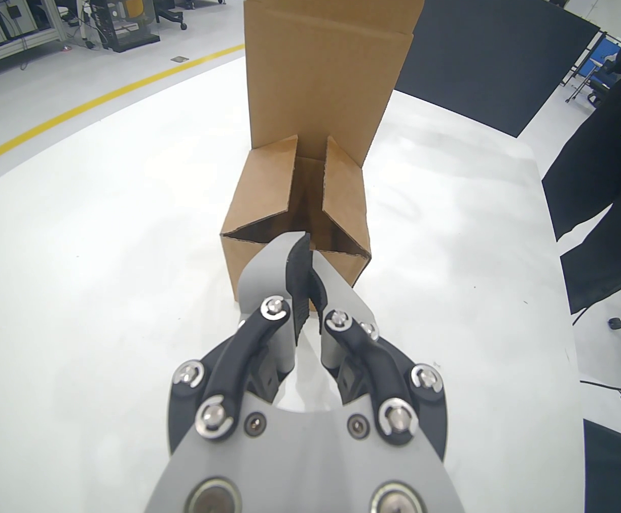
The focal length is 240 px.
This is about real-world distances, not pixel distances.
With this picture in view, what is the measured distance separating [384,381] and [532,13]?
1.13 metres

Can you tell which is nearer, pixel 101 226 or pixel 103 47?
pixel 101 226

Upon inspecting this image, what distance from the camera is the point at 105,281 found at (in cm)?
18.3

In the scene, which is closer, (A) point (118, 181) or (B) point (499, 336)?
(B) point (499, 336)

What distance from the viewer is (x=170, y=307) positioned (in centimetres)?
18.0

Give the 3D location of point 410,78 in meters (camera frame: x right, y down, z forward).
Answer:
(0.381, -0.679, 0.893)

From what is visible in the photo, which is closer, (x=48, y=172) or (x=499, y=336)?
(x=499, y=336)

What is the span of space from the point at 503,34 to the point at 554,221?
0.60 metres

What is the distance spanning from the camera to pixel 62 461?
0.12 metres

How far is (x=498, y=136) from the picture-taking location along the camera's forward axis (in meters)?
0.43

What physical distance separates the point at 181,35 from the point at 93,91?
140.6 centimetres

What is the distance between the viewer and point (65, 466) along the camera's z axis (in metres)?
0.12

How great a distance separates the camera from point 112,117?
0.987ft

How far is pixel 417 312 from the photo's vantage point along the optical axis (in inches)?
8.15

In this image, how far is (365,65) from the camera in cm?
13.3

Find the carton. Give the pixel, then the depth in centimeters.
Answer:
[264,186], 14.6 centimeters

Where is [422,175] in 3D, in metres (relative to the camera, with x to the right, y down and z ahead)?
(0.152, -0.110, 0.326)
